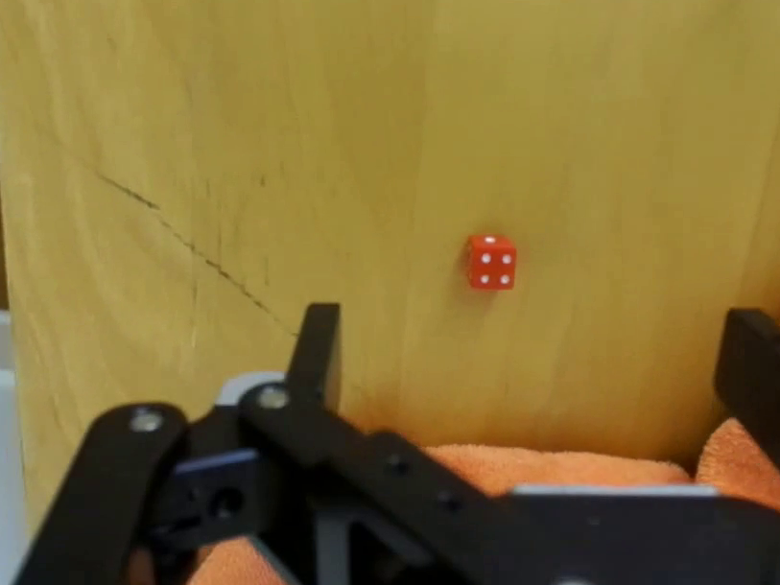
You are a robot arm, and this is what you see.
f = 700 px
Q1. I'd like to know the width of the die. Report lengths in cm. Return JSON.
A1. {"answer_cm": 1.8}

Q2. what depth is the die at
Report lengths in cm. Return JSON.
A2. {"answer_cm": 25.1}

